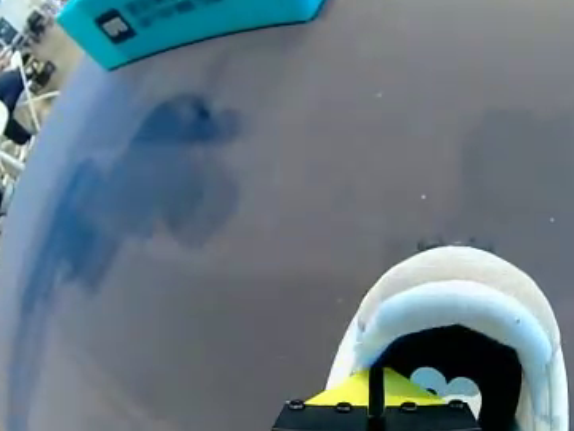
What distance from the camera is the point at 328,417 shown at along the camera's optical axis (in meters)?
0.073

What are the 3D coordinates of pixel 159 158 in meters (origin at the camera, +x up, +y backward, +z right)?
(0.054, -0.299, -0.122)

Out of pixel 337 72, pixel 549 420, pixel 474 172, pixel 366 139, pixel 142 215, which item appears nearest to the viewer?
pixel 549 420

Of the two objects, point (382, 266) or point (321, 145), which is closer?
point (382, 266)

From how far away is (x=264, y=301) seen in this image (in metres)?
0.207

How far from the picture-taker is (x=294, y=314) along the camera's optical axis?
7.71 inches

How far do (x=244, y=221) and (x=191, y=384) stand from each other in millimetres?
120

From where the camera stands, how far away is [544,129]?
0.171 meters

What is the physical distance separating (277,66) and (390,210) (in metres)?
0.174

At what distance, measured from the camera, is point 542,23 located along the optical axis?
19.9 cm

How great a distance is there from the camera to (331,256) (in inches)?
7.83

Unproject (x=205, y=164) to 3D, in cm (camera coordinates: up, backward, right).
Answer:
(4.2, -26.9, -6.8)

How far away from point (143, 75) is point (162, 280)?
28.0 centimetres

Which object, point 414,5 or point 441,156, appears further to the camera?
point 414,5

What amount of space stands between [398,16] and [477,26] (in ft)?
0.236

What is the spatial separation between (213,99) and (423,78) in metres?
0.185

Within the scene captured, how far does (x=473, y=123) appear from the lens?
192mm

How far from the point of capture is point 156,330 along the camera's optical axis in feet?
0.773

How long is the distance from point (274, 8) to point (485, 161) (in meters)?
0.246

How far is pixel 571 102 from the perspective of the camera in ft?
0.550

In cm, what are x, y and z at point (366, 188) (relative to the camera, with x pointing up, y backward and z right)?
(1.7, -20.6, 4.9)

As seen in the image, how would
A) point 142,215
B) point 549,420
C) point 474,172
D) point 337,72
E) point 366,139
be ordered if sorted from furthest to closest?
1. point 142,215
2. point 337,72
3. point 366,139
4. point 474,172
5. point 549,420
